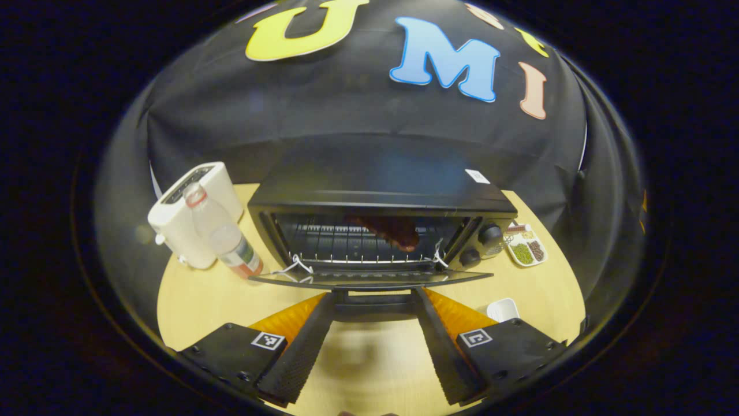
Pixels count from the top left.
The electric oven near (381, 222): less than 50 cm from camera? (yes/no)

yes

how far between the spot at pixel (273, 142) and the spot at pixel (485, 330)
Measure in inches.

24.3

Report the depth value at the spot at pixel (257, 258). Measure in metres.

0.242

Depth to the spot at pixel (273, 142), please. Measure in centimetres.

46.6

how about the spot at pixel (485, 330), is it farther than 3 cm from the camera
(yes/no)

yes

